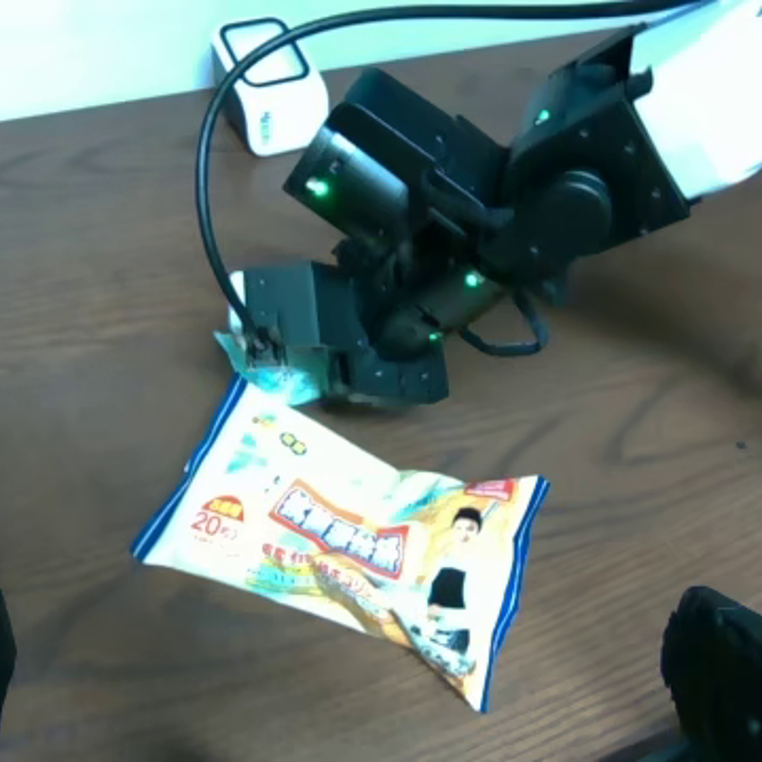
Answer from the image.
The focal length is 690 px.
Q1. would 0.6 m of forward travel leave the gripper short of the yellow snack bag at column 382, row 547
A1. No

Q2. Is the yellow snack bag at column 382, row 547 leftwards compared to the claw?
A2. No

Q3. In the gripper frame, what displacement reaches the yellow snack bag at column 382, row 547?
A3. Right: 0.028 m, down: 0.200 m, forward: 0.258 m

